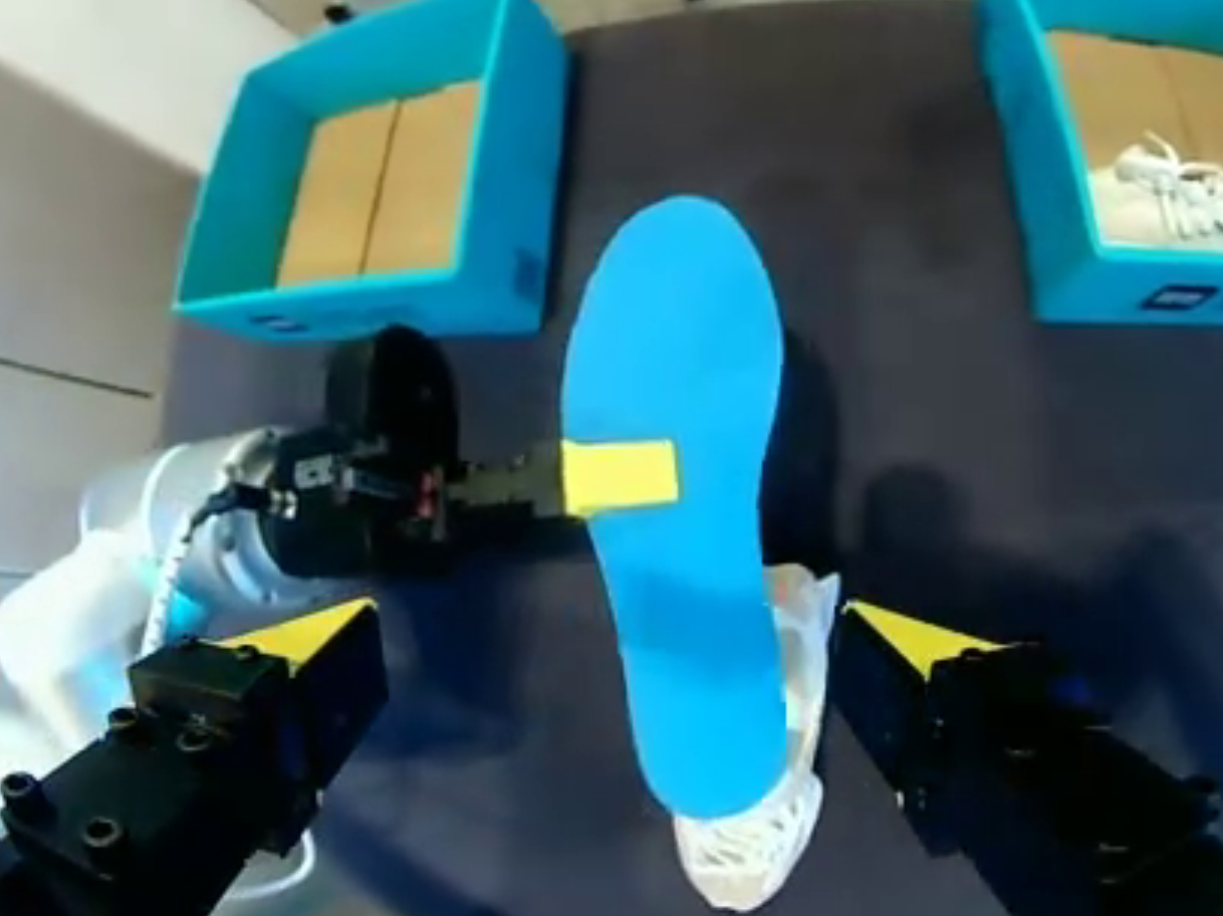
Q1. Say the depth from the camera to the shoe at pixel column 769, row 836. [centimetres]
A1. 31.8 centimetres

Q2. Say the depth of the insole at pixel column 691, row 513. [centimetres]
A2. 22.4 centimetres

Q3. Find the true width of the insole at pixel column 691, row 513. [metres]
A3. 0.068 metres

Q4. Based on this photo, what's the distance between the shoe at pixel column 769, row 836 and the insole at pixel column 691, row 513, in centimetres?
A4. 26.8 centimetres

